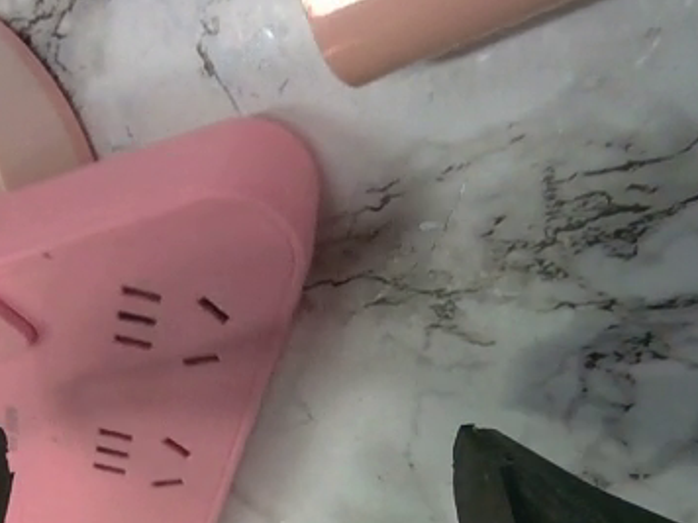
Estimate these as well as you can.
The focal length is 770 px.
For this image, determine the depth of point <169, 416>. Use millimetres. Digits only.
160

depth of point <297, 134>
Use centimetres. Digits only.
16.2

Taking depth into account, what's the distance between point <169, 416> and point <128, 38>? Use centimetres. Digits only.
8.5

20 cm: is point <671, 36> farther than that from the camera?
No.

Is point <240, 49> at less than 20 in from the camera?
Yes.

